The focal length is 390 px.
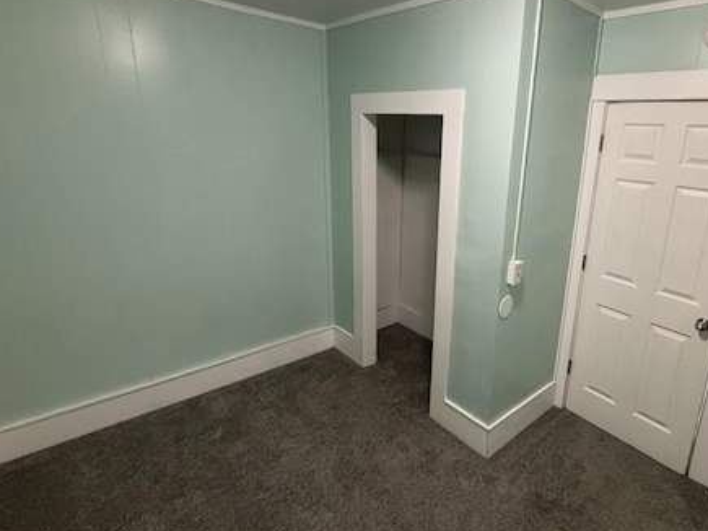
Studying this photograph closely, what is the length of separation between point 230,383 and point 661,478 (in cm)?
260

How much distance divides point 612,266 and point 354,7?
2052 millimetres

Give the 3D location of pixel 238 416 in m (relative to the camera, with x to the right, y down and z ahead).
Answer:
(-0.64, 0.88, 2.55)

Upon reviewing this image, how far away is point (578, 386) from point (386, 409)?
1.21 meters

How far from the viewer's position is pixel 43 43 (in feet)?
6.32

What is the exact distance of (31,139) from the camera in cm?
201

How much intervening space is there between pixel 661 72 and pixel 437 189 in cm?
167

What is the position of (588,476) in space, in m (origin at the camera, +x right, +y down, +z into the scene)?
(1.22, 1.08, 1.91)

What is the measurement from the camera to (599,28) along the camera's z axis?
1747 millimetres

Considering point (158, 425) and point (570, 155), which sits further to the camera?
point (158, 425)

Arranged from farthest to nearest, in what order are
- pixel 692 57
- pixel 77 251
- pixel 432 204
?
pixel 432 204
pixel 77 251
pixel 692 57

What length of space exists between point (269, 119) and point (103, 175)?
925 millimetres

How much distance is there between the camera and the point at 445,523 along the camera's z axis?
1.76 metres

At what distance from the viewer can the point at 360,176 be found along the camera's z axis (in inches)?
100

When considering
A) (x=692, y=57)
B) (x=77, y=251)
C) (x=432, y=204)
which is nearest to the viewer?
(x=692, y=57)

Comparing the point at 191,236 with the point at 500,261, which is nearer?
the point at 500,261

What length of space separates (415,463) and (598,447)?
1044mm

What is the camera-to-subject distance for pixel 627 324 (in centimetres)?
196

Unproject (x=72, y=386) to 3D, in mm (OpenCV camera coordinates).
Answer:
(-1434, 619, 2396)

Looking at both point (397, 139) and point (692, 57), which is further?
point (397, 139)

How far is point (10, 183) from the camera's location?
6.64ft

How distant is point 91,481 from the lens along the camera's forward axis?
217cm

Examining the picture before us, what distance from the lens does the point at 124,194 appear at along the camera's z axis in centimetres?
226
